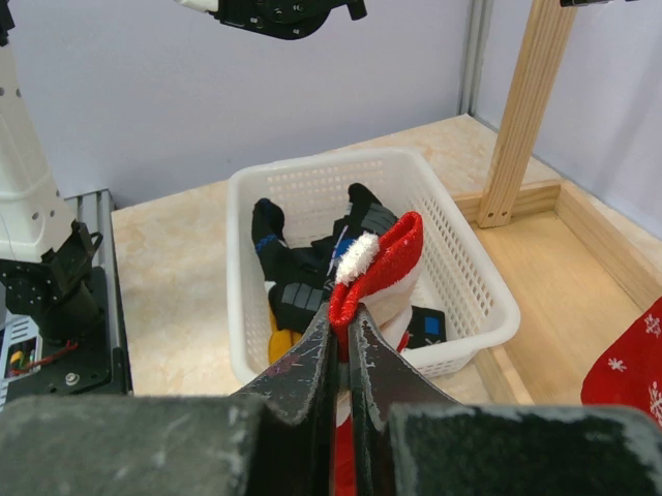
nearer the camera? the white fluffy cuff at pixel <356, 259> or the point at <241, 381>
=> the white fluffy cuff at pixel <356, 259>
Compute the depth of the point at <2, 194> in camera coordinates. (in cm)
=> 39.5 centimeters
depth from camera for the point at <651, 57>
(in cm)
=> 57.4 centimeters
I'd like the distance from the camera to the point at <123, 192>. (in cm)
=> 80.5 centimeters
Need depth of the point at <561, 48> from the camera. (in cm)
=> 47.4 centimeters
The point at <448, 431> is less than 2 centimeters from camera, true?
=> no
